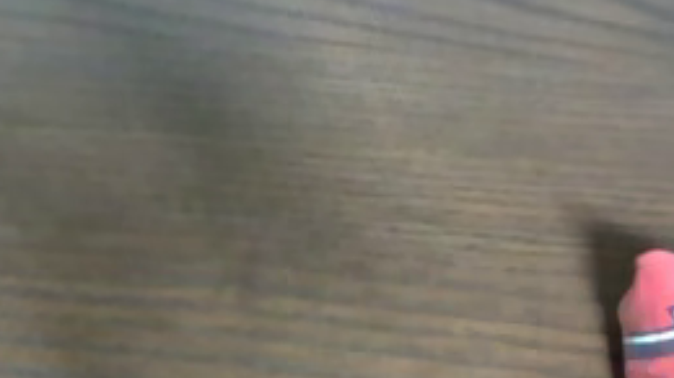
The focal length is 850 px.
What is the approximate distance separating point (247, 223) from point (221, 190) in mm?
19

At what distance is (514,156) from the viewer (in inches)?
16.18

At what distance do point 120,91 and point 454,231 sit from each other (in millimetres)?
164

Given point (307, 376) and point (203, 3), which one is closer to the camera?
point (307, 376)

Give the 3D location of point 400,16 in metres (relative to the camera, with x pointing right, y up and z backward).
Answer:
(0.031, 0.086, -0.431)

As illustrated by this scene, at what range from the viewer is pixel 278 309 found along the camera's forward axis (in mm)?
353

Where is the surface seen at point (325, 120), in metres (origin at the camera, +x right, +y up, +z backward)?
(-0.006, 0.032, -0.397)

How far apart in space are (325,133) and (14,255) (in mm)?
148

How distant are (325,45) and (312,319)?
0.139 metres

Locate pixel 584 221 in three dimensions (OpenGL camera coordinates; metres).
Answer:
(0.116, -0.016, -0.404)

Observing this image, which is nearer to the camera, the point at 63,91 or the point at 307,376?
the point at 307,376

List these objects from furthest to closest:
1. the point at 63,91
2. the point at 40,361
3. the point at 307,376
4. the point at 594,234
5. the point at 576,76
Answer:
the point at 576,76 → the point at 594,234 → the point at 63,91 → the point at 307,376 → the point at 40,361

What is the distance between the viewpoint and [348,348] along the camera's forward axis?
35.2 cm

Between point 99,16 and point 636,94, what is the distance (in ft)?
0.888

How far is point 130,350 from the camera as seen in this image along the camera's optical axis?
331 mm

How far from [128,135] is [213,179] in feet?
0.140

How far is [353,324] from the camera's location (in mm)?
357

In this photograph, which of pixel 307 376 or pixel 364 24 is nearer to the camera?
pixel 307 376

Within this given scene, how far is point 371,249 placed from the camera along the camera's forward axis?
37.4 centimetres

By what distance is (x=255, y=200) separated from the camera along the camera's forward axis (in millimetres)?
371

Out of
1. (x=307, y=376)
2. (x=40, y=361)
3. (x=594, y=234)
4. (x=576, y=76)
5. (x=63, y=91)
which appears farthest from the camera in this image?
(x=576, y=76)

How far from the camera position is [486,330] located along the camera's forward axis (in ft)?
1.212

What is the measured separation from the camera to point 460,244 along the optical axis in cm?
38.4
